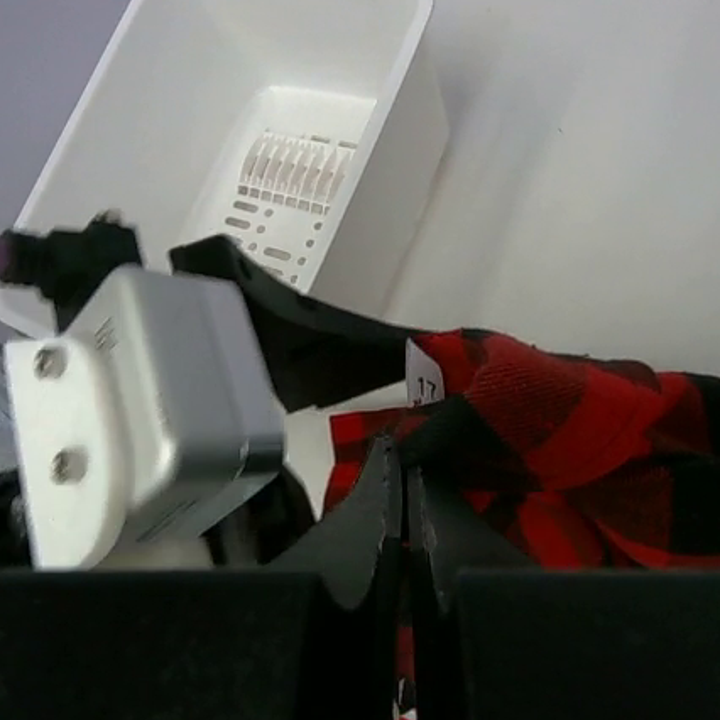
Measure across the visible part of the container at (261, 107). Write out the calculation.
Real span: about 29.6 cm
Edge pixels: (91, 78), (441, 152)
Apparent span = sqrt((441 - 91)^2 + (152 - 78)^2) = 358 px
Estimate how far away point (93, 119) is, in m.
0.544
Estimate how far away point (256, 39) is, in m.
0.616
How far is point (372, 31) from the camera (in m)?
0.544
